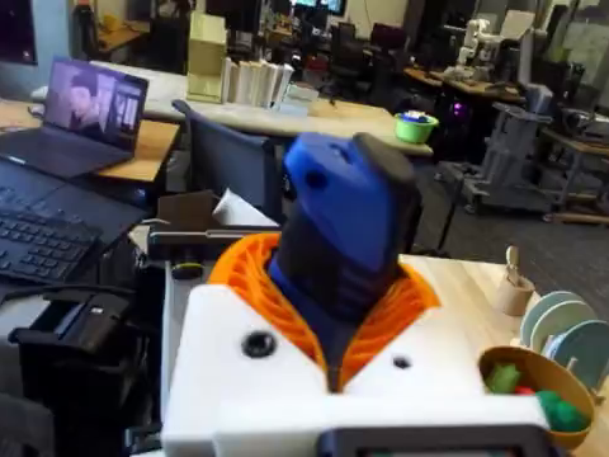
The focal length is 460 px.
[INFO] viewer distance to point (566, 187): 3.97 m
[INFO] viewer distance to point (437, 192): 4.15 m
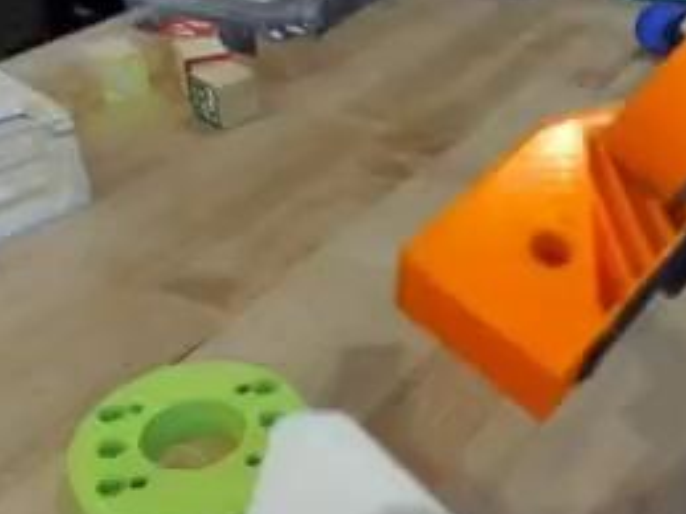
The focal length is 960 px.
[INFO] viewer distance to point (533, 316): 0.17 m
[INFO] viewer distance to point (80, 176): 0.55 m
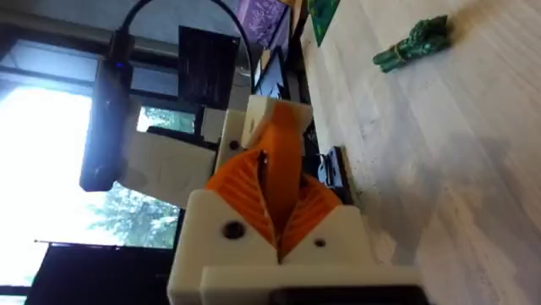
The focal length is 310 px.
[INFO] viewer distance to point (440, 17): 0.28 m
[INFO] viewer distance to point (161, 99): 3.21 m
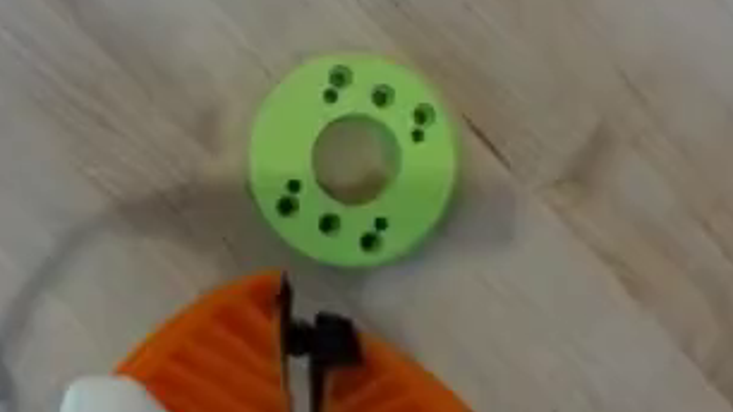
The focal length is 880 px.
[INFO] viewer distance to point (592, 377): 0.41 m
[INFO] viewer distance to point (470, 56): 0.39 m
